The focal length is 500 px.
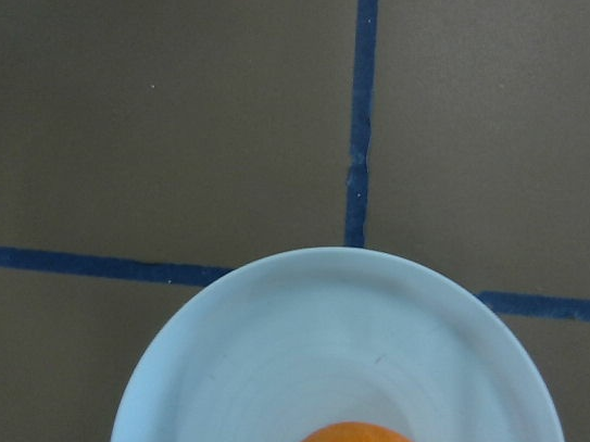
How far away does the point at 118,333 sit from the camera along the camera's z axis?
233 millimetres

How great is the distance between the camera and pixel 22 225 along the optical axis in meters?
0.24

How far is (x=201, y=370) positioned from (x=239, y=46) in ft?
0.51

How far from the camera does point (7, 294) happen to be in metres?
0.24

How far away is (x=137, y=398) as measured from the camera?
215mm

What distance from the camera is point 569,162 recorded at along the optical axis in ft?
0.78

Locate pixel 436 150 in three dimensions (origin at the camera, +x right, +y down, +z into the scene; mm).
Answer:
(67, -33, 239)

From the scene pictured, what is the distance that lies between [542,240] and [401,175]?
2.78 inches

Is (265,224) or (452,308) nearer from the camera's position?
(452,308)

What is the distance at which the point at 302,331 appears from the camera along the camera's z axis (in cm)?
22.6

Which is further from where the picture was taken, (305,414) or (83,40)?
(83,40)

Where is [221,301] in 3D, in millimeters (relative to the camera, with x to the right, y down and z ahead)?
(-32, 35, 220)

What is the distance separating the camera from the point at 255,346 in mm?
226

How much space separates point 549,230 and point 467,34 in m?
0.10

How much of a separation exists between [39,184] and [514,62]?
0.24 m

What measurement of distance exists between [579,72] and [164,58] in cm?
20.0

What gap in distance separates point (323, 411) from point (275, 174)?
11.0 cm

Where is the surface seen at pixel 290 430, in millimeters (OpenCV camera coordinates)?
(-2, 93, 223)

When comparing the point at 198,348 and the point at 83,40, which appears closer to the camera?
the point at 198,348

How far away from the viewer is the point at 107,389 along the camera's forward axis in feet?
0.76

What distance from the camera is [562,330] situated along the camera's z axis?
0.745ft
